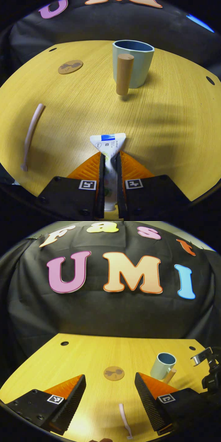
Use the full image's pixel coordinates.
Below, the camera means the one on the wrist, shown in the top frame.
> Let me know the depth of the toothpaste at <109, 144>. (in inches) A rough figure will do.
About 5in
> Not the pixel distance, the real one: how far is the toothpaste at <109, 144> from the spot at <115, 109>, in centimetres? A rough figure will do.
About 8cm
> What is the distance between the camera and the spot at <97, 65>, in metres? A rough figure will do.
About 0.26m
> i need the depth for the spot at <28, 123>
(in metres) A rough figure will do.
About 0.17m
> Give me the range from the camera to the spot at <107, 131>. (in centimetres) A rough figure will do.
About 16cm
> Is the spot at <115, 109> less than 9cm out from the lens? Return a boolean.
False
